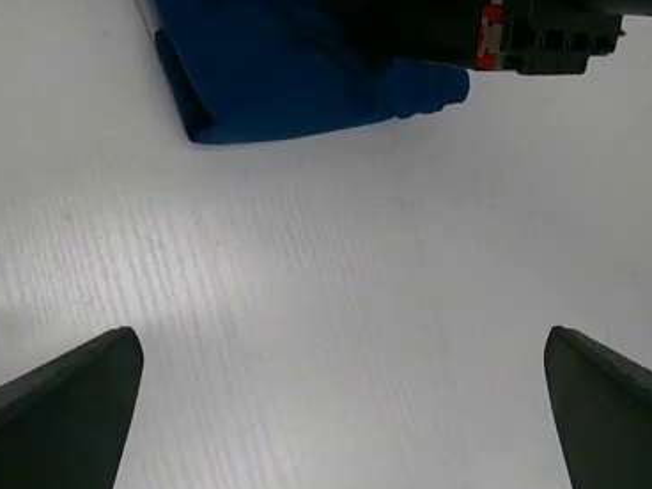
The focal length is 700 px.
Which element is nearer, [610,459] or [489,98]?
[610,459]

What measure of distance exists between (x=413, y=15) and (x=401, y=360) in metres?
0.160

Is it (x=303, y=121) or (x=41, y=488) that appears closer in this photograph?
(x=41, y=488)

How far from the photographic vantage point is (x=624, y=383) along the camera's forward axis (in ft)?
0.353

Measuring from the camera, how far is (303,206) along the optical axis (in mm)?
320

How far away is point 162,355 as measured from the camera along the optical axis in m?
0.285

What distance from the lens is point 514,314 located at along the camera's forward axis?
0.376 metres

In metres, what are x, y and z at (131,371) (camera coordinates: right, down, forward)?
(-0.041, 0.027, 0.148)

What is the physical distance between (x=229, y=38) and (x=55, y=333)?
133 millimetres

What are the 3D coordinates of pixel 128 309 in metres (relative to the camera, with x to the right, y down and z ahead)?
(-0.079, 0.026, 0.280)

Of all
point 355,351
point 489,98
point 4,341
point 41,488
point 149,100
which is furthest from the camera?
point 489,98

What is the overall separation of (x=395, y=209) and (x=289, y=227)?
0.059m

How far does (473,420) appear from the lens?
359 mm

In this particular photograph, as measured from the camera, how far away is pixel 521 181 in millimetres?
385

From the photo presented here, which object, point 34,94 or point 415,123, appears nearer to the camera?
point 34,94

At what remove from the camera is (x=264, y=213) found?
0.310 meters

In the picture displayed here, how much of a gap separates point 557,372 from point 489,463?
0.791 ft

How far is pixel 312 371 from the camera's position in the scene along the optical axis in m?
0.316

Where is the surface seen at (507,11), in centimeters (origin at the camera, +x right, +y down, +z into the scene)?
(5.8, -7.4, 22.0)

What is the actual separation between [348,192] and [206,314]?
0.090m

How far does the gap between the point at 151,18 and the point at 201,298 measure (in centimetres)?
11.8

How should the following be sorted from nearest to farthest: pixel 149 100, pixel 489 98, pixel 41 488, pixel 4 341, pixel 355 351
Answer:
pixel 41 488
pixel 4 341
pixel 149 100
pixel 355 351
pixel 489 98

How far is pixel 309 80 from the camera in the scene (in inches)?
11.46
